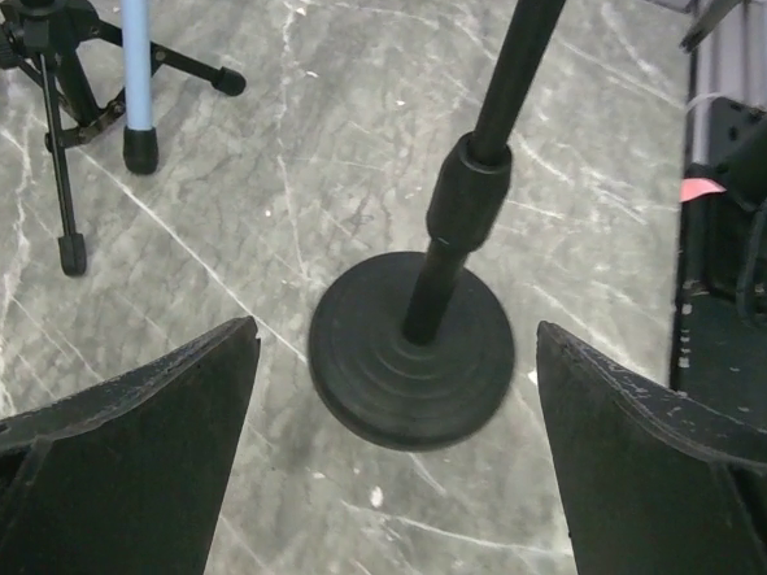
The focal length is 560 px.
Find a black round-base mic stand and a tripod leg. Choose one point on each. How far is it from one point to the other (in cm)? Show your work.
Black round-base mic stand: pixel (409, 335), depth ≈ 28.2 cm
Tripod leg: pixel (73, 247), depth ≈ 28.3 cm
Difference across the image ≈ 17.7 cm
Depth difference = 28.3 − 28.2 = 0.1 cm
Total distance = √(difference across the image² + depth difference²) = √(17.7² + 0.1²) = 17.7 cm
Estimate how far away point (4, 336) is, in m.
0.270
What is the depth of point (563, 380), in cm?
12.1
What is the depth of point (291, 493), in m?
0.254
